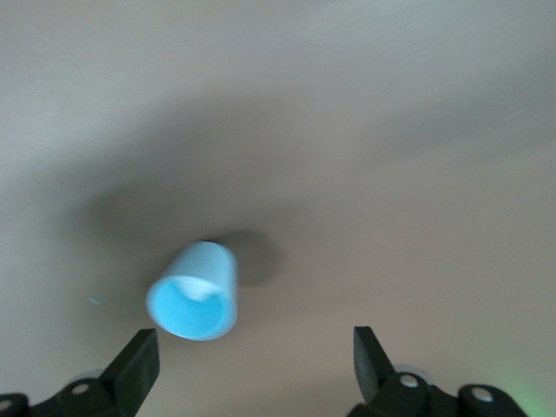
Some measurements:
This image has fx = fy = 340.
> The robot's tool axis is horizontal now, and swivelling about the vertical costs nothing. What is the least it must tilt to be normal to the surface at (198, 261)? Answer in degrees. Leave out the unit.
9
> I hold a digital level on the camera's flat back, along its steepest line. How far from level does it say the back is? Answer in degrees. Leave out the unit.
24
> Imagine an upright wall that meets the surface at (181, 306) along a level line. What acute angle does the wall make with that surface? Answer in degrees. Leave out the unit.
22
